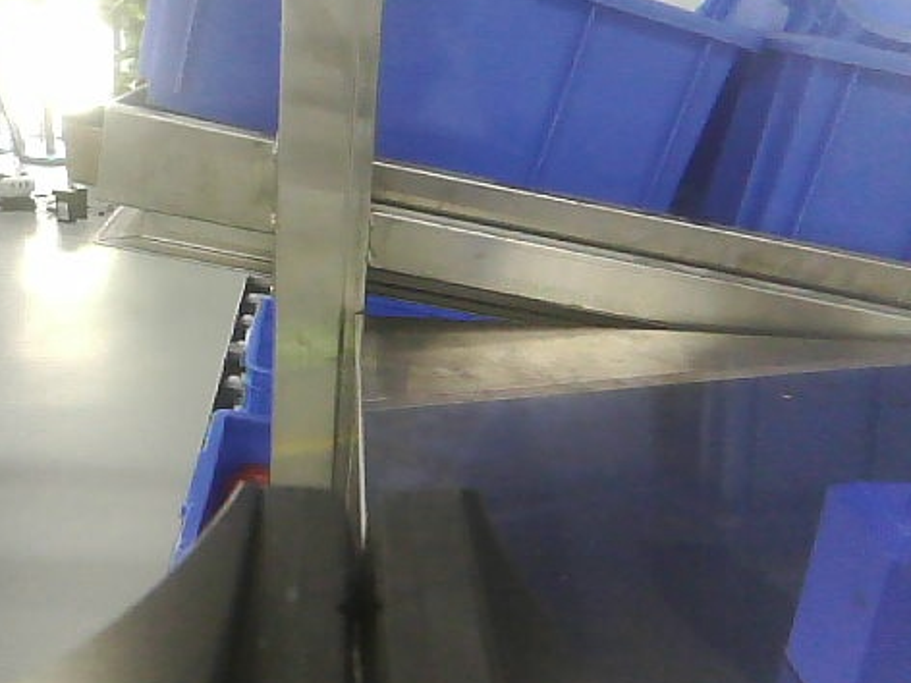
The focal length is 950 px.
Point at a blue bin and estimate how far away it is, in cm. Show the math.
Location: (842, 149)
Endpoints: (825, 244), (865, 48)
Apparent span = sqrt((865 - 825)^2 + (244 - 48)^2) = 200 px
Real span ≈ 14.4 cm
Depth = focal length * real span / apparent span = 950 * 14.4 / 200 = 68.4 cm
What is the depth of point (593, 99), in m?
0.738
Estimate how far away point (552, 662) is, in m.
0.082
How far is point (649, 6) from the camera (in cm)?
70.4
